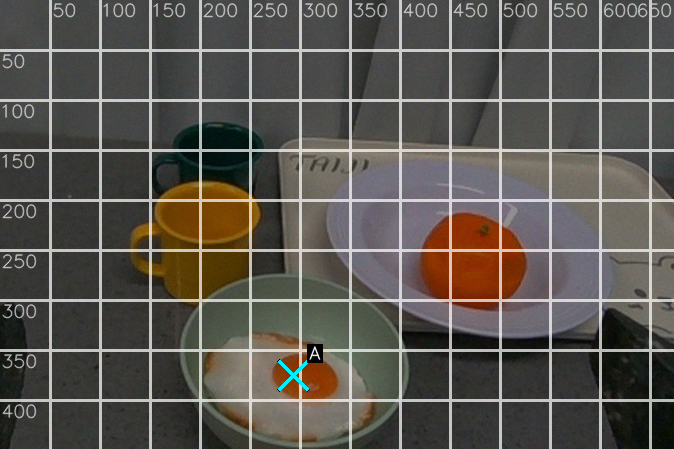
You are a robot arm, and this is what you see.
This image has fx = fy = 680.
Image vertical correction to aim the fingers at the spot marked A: Down
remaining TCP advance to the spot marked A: 0.238 metres
